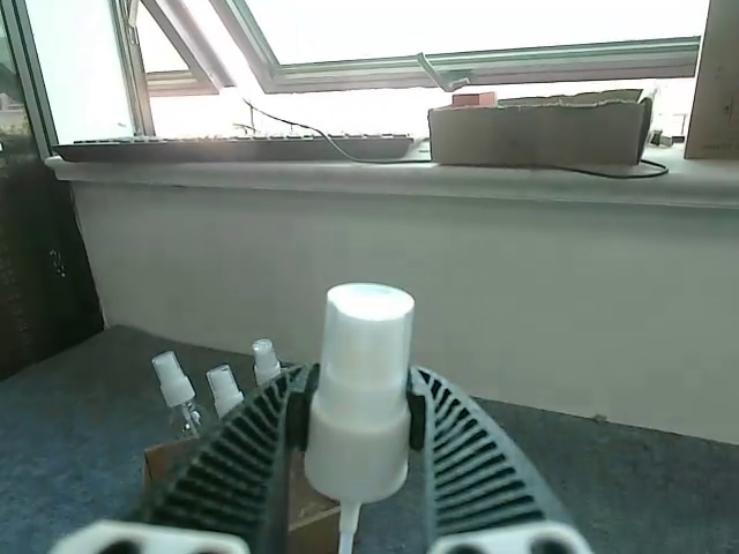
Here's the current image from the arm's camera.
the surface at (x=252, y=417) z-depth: 10.5 centimetres
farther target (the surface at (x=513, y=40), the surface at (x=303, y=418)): the surface at (x=513, y=40)
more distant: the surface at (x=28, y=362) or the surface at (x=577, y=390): the surface at (x=28, y=362)
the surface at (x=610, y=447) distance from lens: 49.6 centimetres
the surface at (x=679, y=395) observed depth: 48.8 centimetres
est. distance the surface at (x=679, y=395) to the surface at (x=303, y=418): 48.1 centimetres
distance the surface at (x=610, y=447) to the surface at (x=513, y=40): 53.4 centimetres
